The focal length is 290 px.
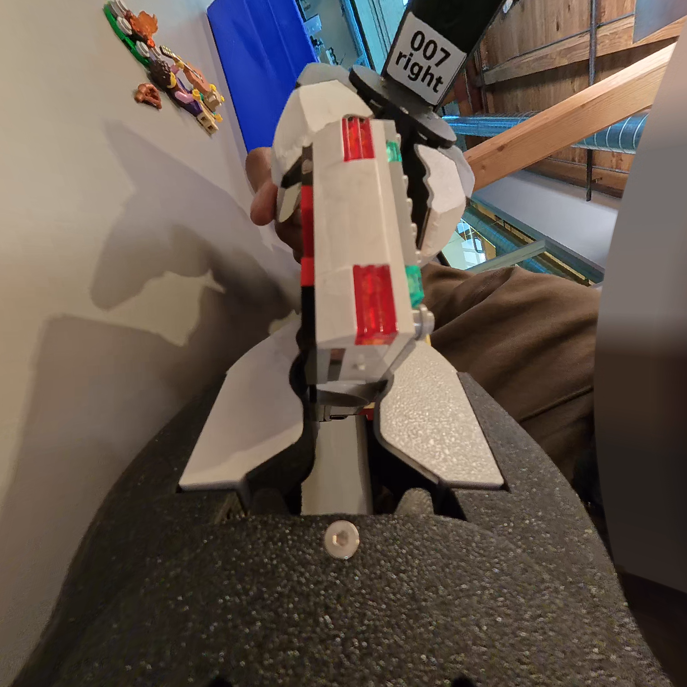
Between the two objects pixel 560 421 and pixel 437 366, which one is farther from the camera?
pixel 560 421

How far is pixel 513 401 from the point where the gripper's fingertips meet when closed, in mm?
230

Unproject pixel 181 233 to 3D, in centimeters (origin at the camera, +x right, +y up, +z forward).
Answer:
(-9.3, 6.3, 16.6)

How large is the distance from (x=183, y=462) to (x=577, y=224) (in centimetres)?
388.8

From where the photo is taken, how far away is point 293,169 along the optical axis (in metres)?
0.097

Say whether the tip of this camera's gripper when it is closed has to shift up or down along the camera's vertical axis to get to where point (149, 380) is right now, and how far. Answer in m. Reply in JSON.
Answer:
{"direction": "down", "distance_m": 0.024}

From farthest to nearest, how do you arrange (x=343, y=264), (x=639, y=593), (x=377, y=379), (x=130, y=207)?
(x=639, y=593)
(x=130, y=207)
(x=377, y=379)
(x=343, y=264)

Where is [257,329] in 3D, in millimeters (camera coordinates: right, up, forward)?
(-61, 10, 205)

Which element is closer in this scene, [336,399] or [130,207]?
[336,399]

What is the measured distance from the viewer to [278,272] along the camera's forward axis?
276mm

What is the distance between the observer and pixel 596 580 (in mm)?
48

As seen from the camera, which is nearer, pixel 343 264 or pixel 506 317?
pixel 343 264

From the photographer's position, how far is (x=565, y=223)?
2.980 m

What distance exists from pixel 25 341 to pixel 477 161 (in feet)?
6.267

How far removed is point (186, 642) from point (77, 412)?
8.2cm

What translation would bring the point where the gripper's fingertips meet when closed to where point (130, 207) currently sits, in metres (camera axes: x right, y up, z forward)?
(-0.101, 0.055, -0.006)

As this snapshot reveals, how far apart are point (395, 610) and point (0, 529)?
0.302 feet

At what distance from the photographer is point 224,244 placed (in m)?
0.204

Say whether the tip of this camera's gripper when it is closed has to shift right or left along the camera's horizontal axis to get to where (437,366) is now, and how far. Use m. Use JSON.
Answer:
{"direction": "right", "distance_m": 0.032}

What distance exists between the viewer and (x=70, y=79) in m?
0.132

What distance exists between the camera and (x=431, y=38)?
16.2 centimetres

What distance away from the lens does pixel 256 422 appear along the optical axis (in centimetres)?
7.6

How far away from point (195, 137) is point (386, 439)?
265 millimetres

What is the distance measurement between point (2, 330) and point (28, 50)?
0.127 metres

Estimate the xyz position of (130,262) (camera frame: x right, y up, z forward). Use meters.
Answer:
(-0.094, 0.036, 0.127)

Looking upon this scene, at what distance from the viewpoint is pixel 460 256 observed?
14.987ft

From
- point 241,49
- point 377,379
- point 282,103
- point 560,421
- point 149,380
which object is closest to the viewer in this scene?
point 377,379
